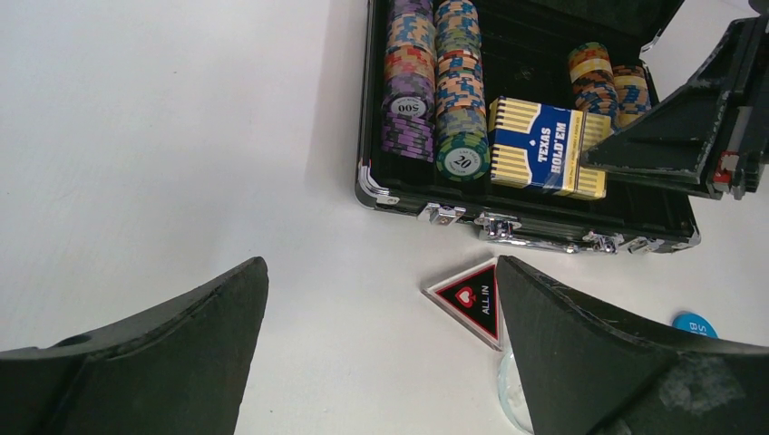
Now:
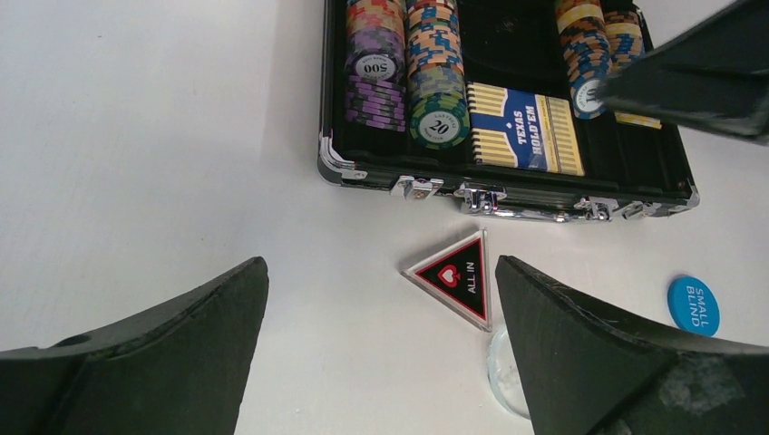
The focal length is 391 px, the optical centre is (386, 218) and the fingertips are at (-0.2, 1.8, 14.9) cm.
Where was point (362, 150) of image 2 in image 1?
[395, 179]
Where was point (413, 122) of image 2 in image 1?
[440, 156]
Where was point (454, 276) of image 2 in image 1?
[470, 297]
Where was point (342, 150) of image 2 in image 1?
[378, 178]
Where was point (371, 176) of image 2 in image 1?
[402, 202]
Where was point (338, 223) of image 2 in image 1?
[370, 243]
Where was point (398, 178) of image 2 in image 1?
[426, 204]
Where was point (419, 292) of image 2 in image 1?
[437, 310]
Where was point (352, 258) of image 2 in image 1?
[379, 276]
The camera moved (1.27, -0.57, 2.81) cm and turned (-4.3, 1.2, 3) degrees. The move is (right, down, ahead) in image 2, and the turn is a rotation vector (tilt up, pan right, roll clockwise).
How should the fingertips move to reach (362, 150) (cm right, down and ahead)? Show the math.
In image 1: (395, 179)
Lens distortion: small
With the camera's turn undone = (395, 179) rotated by (4.3, -1.2, -3) degrees = (384, 149)
Disparity in x = 384 - 362 = 22 px
Pixels from centre = 384 - 386 = -2 px
Depth = (focal length · move right - pixels from centre · move ahead) / disparity = (391 · 1.27 - (-2) · 2.81) / 22 = (496.57 - (-5.62)) / 22 = 502.19 / 22 = 22.8 cm
Right of the camera = (x - centre x) · depth / focal length = (362 - 386) · 22.8 / 391 = -1.4 cm
Down from the camera = (y - centre y) · depth / focal length = (150 - 218) · 22.8 / 391 = -4.0 cm
From the fingertips = (right, down, depth) - fingertips = (-1.4, -4.0, 22.8) - (-0.2, 1.8, 14.9) = (-1.2, -5.8, 7.9) cm
Between the fingers? no
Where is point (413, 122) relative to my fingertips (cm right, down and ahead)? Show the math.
In image 1: (440, 156)
Lens distortion: small
With the camera's turn undone = (440, 156) rotated by (4.3, -1.2, -3) degrees = (428, 123)
Disparity in x = 428 - 413 = 15 px
Pixels from centre = 428 - 386 = 42 px
Depth = (focal length · move right - pixels from centre · move ahead) / disparity = (391 · 1.27 - 42 · 2.81) / 15 = (496.57 - 118.02) / 15 = 378.55 / 15 = 25.2 cm
Right of the camera = (x - centre x) · depth / focal length = (413 - 386) · 25.2 / 391 = 1.7 cm
Down from the camera = (y - centre y) · depth / focal length = (122 - 218) · 25.2 / 391 = -6.2 cm
From the fingertips = (right, down, depth) - fingertips = (1.7, -6.2, 25.2) - (-0.2, 1.8, 14.9) = (1.9, -8.0, 10.3) cm
Between the fingers? no
